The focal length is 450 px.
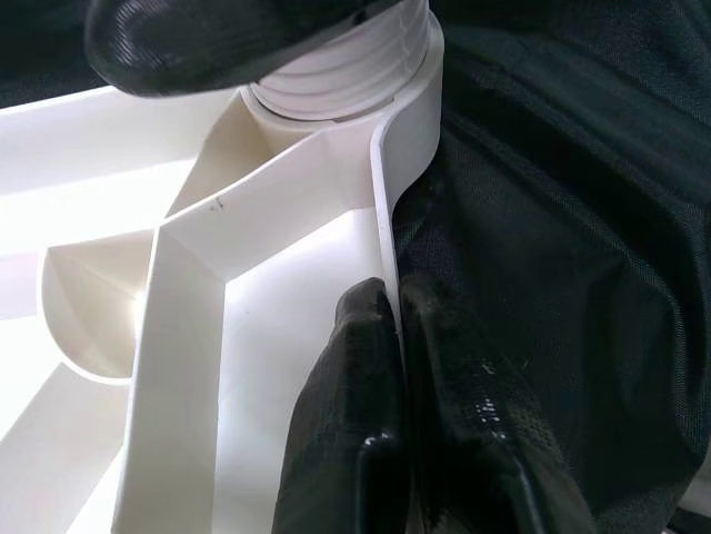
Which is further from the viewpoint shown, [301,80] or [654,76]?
[654,76]

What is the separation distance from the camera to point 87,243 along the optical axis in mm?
132

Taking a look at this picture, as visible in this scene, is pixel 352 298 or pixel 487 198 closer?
pixel 352 298

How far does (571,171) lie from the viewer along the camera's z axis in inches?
5.57

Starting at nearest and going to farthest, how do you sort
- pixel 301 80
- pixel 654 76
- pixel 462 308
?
1. pixel 462 308
2. pixel 301 80
3. pixel 654 76

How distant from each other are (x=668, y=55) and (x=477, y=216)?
0.09m

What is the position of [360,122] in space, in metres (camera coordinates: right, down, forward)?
(0.000, -0.036, 0.113)

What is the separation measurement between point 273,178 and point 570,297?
88mm

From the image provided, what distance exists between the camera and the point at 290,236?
0.471ft

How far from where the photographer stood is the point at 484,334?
0.07m

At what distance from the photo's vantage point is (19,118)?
15.6cm

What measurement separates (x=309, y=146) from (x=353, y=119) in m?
0.01

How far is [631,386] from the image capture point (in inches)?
4.52

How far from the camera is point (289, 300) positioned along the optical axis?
0.14 metres

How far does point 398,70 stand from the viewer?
0.11 m

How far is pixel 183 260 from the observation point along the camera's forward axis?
0.13 metres

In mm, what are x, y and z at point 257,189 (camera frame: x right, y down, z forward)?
(-27, -20, 120)

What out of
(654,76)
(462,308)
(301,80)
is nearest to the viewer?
(462,308)

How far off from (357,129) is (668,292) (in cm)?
9.5

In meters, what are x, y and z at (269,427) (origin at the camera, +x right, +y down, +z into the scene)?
(-0.025, 0.044, 0.123)

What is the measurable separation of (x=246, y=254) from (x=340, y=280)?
3.1cm

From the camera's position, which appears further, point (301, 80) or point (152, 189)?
point (152, 189)

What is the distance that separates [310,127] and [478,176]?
0.06 m
